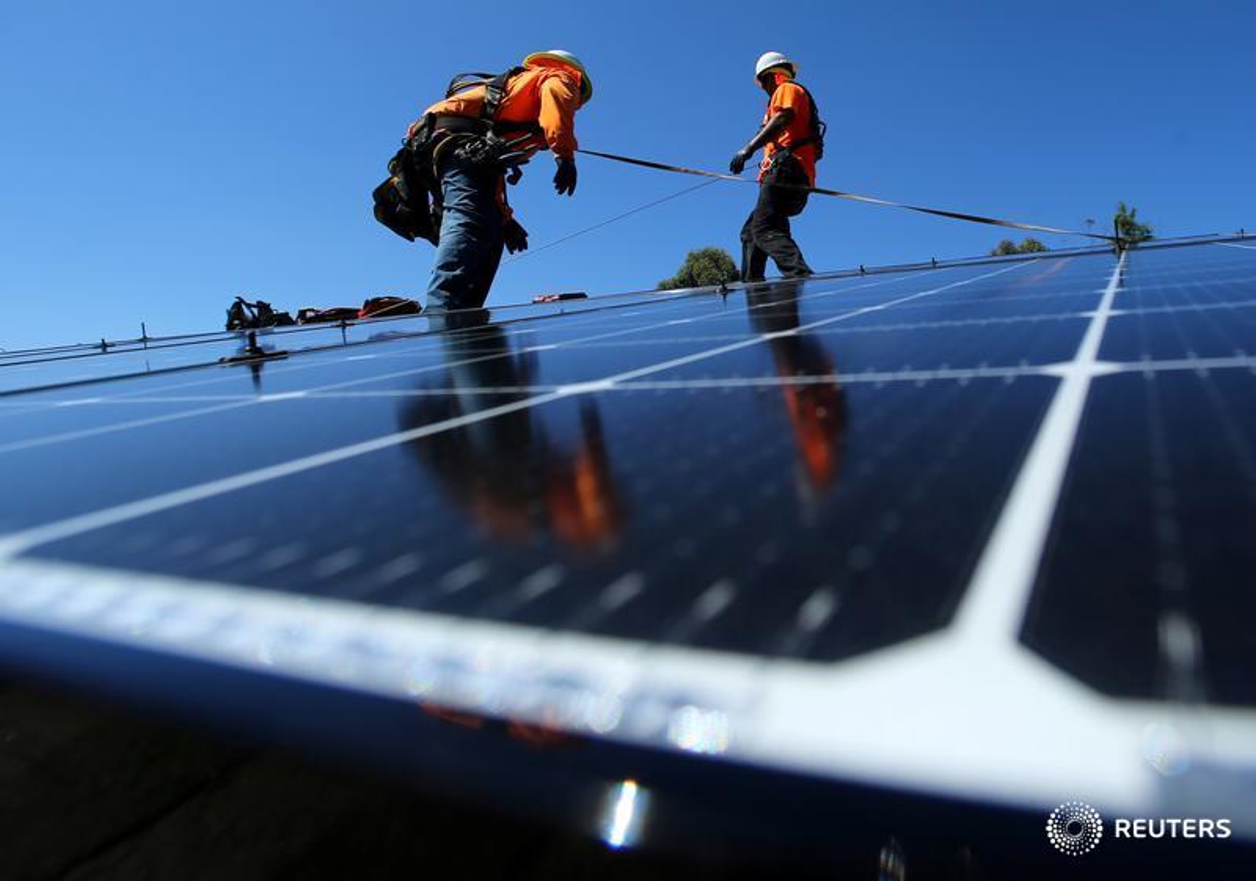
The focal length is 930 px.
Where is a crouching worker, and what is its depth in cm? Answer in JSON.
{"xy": [482, 165], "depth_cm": 488.5}
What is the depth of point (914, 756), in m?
1.072
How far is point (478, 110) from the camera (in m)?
4.960
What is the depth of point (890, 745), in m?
1.076
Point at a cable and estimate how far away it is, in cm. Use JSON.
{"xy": [850, 197], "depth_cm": 519.1}
